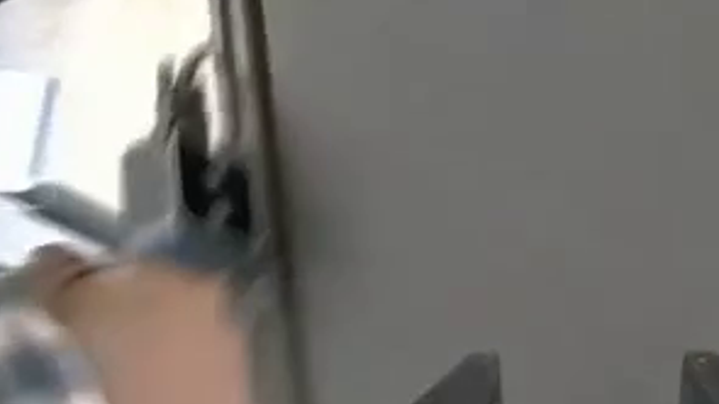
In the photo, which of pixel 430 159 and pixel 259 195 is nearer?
pixel 430 159

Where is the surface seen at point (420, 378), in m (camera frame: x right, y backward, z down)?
(0.023, -0.286, 0.064)

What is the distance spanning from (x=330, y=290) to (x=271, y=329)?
0.101 ft

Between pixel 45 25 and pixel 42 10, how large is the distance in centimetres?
5.9

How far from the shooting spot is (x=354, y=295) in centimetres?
31.3

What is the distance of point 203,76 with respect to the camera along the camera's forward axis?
0.39 meters

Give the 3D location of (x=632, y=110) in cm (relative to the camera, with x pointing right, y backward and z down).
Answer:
(9.7, -27.0, -3.3)

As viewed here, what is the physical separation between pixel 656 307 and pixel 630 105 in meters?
0.07

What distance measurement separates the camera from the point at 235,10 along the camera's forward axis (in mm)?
397

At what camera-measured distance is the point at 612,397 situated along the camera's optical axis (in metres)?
0.24

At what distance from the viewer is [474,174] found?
29.9 cm

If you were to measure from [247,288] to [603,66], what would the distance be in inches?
6.75

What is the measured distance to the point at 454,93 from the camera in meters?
0.32

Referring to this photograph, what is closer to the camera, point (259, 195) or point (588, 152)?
point (588, 152)

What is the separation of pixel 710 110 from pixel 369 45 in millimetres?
151

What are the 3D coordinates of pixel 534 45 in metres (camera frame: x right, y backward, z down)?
(0.068, -0.301, -0.061)

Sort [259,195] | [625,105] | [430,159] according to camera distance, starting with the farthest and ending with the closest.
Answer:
1. [259,195]
2. [430,159]
3. [625,105]

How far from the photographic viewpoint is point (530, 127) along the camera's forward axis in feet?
0.96

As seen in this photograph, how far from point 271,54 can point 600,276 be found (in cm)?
19.1

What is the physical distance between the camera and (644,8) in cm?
27.9

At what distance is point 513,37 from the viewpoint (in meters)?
0.31

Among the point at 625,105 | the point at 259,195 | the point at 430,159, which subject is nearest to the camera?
the point at 625,105
